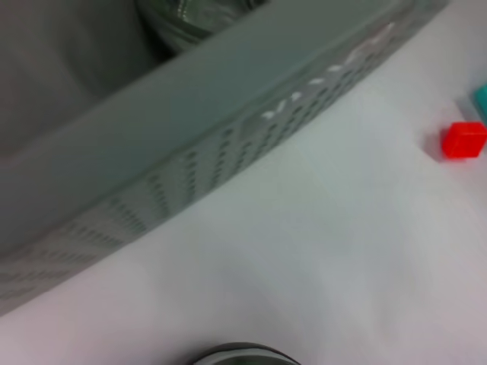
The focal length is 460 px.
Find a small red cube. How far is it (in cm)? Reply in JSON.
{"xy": [464, 142], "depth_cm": 22.6}
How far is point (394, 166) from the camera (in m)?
0.232
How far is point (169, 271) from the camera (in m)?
0.210
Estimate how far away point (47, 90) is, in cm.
21.3
